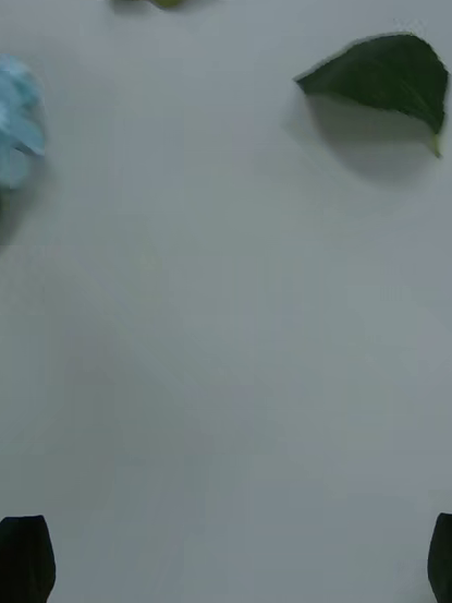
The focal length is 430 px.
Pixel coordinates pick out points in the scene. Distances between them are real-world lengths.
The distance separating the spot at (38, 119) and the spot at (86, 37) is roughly 8.4 cm.
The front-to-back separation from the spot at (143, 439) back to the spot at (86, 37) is 8.0 cm.
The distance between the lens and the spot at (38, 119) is 39.3 cm.
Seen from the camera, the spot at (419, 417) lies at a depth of 24.7 cm.
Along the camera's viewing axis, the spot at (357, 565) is 24.5 cm out.
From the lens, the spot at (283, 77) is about 31.1 cm away.
